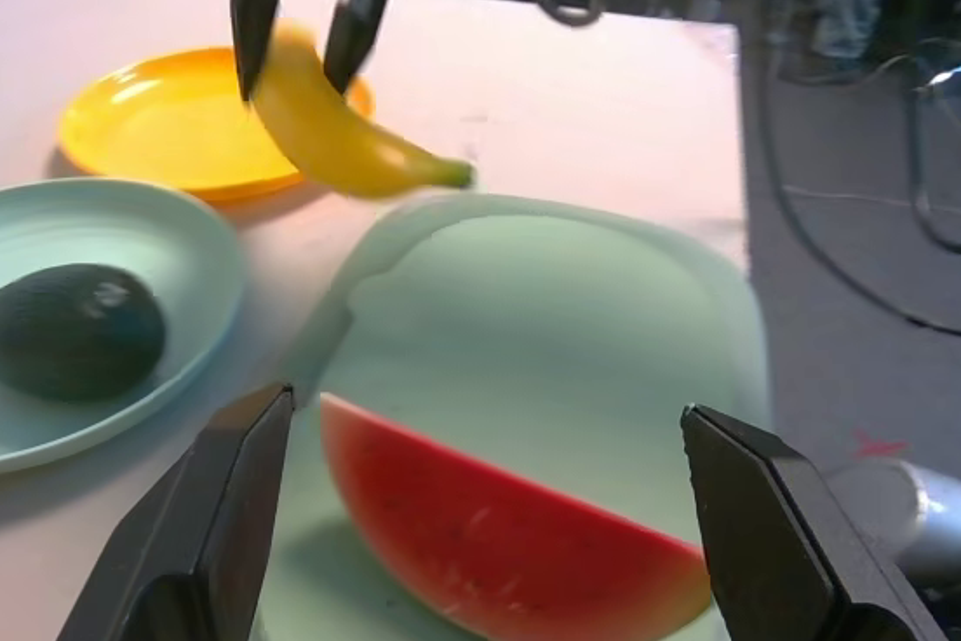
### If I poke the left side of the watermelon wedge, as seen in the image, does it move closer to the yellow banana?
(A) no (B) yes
A

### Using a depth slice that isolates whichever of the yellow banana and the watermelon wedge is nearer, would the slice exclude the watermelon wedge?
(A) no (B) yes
A

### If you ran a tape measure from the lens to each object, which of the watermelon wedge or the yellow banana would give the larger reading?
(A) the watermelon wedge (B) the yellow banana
B

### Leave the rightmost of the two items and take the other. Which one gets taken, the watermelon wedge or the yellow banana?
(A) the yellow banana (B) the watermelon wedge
A

